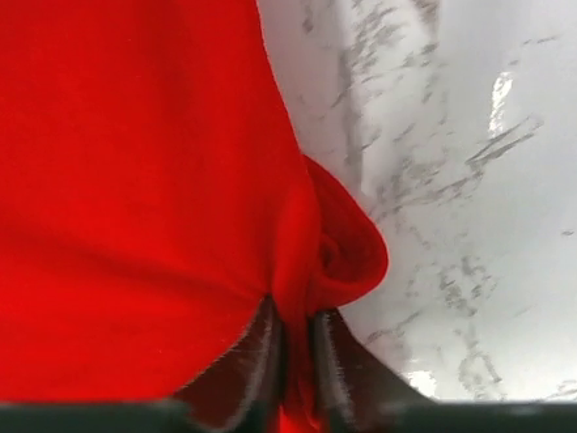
In camera coordinates, pixel (550, 275) has a depth of thirteen centimetres.
The distance between the lens and pixel (537, 236) is thirteen centimetres.
Seen from the camera, pixel (1, 267) lies at a depth of sixteen centimetres.
The depth of pixel (493, 12) is eleven centimetres.
Seen from the camera, of pixel (380, 399) and pixel (255, 241) the further one is pixel (255, 241).
In camera coordinates, pixel (141, 182) has a depth of fourteen centimetres.
